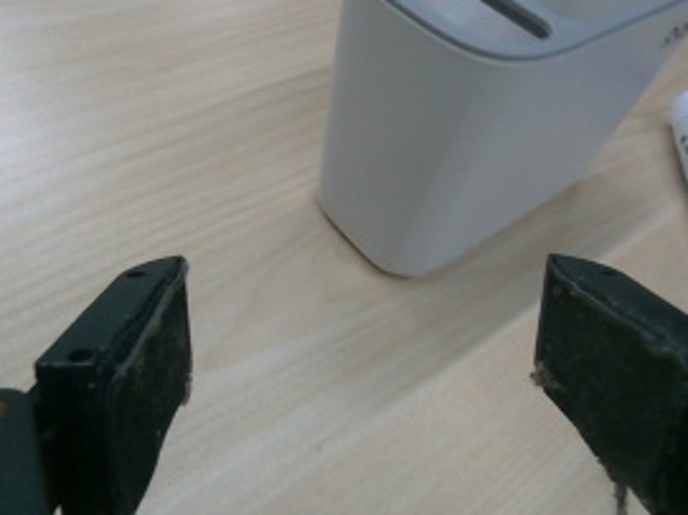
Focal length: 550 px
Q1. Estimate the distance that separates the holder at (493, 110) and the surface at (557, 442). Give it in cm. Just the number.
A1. 12.3

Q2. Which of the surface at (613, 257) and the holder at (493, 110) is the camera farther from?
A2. surface at (613, 257)

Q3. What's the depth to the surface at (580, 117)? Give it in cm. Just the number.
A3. 21.4

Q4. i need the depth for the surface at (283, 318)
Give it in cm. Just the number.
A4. 21.7

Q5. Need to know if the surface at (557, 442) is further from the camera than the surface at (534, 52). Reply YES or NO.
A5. YES

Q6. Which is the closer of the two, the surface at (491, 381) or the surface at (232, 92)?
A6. surface at (491, 381)

